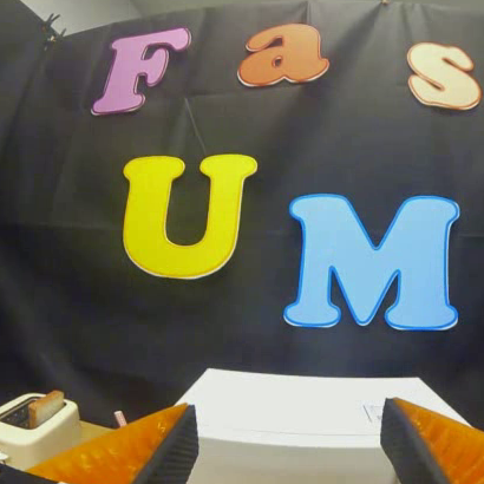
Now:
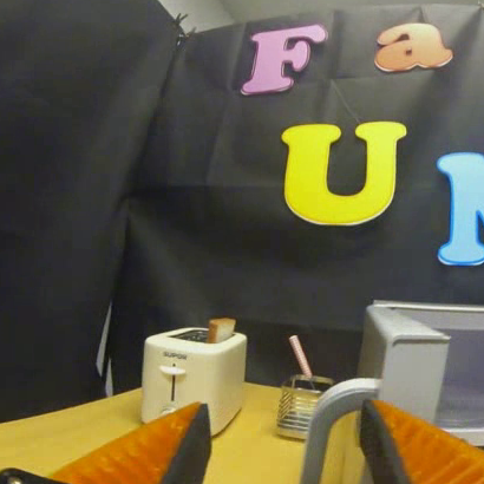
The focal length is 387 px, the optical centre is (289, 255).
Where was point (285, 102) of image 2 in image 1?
[134, 124]
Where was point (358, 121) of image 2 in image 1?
[205, 152]
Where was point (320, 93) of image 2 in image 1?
[172, 114]
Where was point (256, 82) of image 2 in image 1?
[108, 99]
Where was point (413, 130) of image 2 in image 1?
[269, 163]
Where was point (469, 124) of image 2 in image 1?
[337, 154]
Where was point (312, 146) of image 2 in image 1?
[153, 184]
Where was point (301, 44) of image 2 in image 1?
[161, 52]
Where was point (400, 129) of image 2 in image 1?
[251, 163]
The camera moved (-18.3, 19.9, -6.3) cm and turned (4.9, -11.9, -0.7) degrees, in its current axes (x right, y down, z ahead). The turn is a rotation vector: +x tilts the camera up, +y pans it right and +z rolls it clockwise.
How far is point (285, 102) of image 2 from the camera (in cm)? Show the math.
In image 1: (134, 124)
Lens distortion: too large to triangulate
Depth by eye ≈ 101.6 cm
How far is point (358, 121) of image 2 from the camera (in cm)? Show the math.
In image 1: (205, 152)
Lens distortion: too large to triangulate
Depth by eye ≈ 93.2 cm
